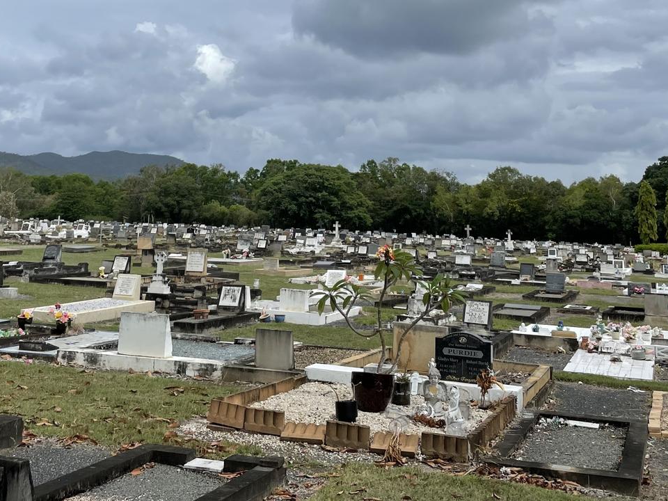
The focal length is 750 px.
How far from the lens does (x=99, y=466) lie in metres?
6.77

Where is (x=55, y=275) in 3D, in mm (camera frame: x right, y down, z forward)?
(-9732, 887, 26328)

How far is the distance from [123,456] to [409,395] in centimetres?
420

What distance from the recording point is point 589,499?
6678mm

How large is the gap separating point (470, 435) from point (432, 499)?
1.55 meters

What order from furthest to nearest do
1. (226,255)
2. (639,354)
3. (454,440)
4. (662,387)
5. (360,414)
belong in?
1. (226,255)
2. (639,354)
3. (662,387)
4. (360,414)
5. (454,440)

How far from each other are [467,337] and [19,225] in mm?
53548

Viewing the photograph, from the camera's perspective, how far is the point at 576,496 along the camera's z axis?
6725mm

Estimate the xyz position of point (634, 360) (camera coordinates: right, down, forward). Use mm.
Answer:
(5933, 2179, 14805)

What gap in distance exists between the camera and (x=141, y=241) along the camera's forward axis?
3902cm

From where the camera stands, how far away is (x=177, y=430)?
28.5 feet

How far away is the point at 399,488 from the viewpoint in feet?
22.3

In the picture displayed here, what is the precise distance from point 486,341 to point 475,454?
3.47 m

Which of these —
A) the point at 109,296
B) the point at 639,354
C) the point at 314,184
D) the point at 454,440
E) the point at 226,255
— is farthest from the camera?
the point at 314,184

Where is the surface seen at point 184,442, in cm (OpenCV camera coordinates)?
(-161, 207, 812)

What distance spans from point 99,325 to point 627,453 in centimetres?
1289

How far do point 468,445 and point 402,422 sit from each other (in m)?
0.99

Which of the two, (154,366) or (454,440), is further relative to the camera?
(154,366)

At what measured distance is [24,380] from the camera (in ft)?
35.7

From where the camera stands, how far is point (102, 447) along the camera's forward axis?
7.84 meters

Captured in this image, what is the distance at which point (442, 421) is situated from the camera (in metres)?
8.98

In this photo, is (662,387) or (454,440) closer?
(454,440)

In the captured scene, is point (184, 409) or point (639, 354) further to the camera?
point (639, 354)
